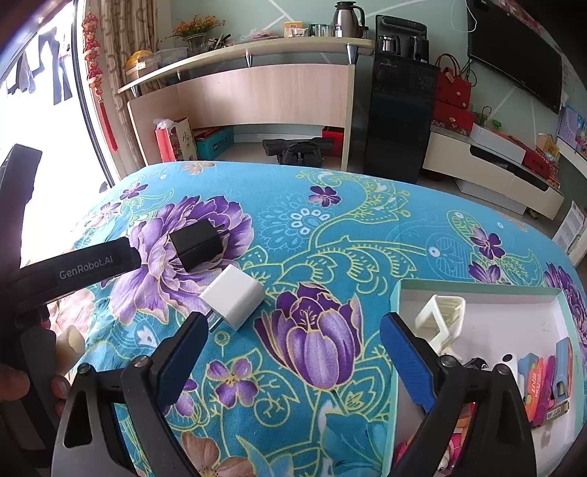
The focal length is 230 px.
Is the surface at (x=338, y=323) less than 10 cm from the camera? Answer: No.
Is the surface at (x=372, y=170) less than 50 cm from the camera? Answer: No.
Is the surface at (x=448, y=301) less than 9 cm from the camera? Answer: No.
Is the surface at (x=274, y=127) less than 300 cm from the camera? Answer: Yes.
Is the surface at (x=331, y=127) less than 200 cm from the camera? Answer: Yes.
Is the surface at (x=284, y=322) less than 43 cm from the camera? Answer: Yes.
